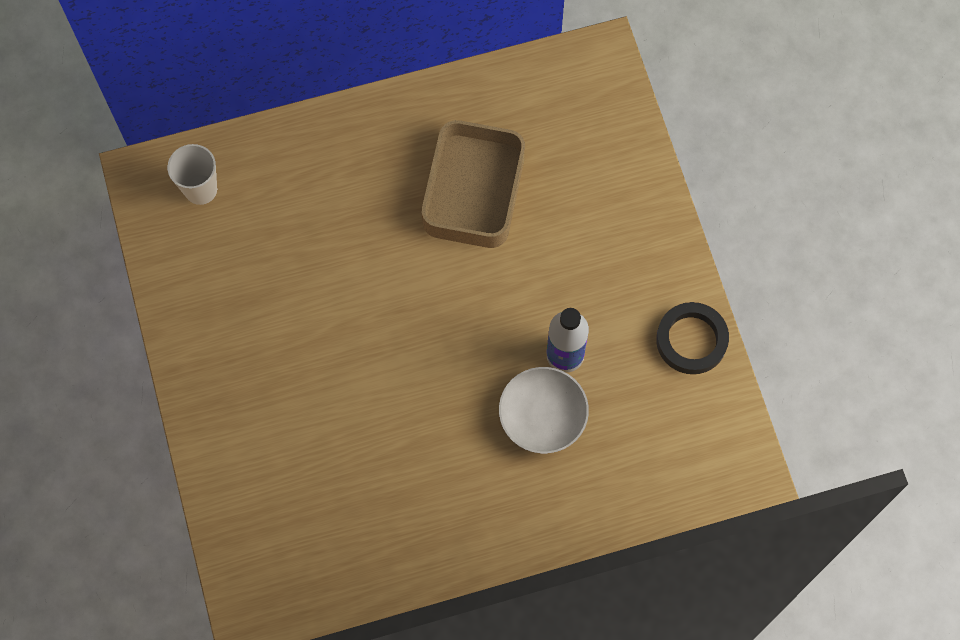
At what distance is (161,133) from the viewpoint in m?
3.43

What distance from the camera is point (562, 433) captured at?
8.521 ft

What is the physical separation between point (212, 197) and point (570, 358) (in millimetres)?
636

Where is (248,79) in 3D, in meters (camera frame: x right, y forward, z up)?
(-0.451, 3.330, 0.469)

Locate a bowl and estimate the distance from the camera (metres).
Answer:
(543, 410), 2.611 metres

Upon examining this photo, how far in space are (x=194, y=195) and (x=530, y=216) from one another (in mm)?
530

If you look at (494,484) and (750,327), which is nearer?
(494,484)

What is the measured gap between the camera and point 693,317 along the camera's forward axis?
2.66 m

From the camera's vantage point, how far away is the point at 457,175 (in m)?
2.74

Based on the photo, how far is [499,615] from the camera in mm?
2109

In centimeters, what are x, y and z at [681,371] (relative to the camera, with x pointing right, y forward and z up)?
(31.0, 262.9, -7.9)

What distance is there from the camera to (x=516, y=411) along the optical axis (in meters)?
2.61

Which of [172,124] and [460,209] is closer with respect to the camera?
[460,209]

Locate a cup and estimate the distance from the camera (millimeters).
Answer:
[194, 173], 2732 millimeters

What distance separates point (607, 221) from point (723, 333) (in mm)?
262

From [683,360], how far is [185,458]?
2.537 ft

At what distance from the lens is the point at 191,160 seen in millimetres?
2698

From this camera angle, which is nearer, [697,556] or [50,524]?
[697,556]

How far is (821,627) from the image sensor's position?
129.14 inches
